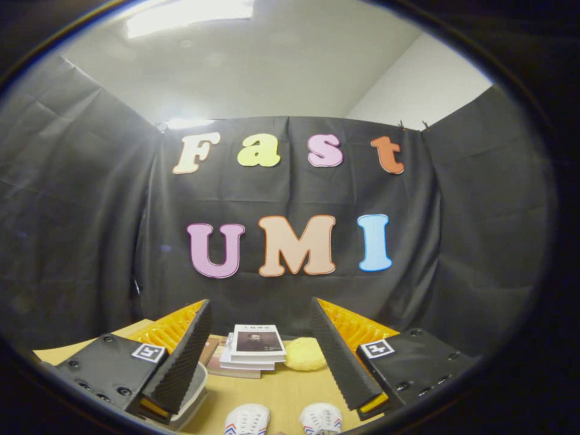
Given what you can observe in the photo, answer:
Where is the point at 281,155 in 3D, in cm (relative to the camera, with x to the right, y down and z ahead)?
(-4.2, -40.2, 107.2)

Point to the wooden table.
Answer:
[283, 389]

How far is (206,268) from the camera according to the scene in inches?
36.11

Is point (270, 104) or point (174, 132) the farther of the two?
point (270, 104)

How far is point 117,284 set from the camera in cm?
67.2

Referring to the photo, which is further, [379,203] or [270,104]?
[270,104]

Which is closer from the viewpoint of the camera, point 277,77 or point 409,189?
point 409,189

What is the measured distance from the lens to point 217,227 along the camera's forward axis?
97.0cm

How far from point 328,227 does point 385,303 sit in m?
0.542

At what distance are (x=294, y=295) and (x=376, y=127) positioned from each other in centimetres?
130.4

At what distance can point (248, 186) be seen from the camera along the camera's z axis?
1.027 m

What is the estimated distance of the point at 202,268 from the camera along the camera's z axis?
36.10 inches

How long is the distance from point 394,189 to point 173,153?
4.572 feet

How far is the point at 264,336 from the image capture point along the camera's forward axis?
1.887 feet

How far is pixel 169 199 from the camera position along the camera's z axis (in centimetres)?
99.9

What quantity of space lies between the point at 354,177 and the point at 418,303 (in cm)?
87.1

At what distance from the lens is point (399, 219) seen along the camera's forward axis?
96.3 centimetres

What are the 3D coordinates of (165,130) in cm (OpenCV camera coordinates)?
(-90.6, -78.3, 114.9)
